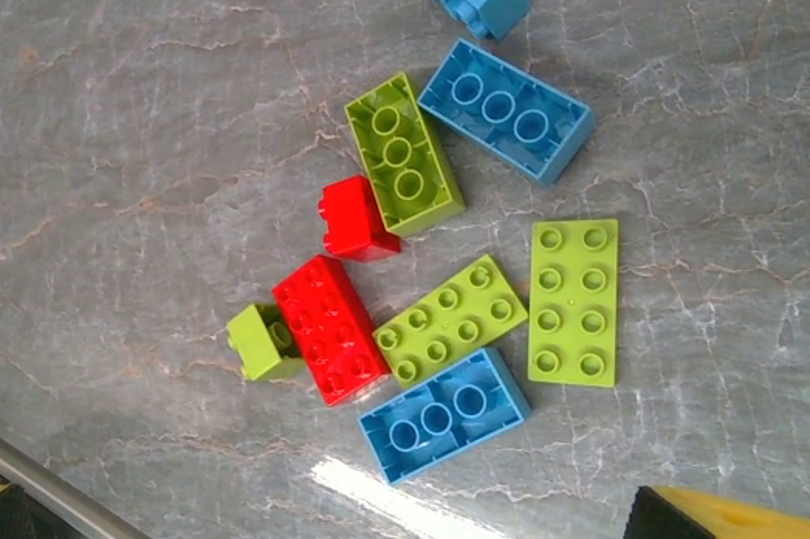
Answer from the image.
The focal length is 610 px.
which way does the blue lego at (471, 400) move in the image to get to the lime brick at (575, 253), up or down? Format: JSON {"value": "up"}
Is the lime-green studded plastic brick at (476, 307) too wide relative to a 4.2 centimeters gripper opening? Format: JSON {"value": false}
Is the lime brick at (575, 253) less than 5 centimeters wide from edge to edge? Format: JSON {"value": true}
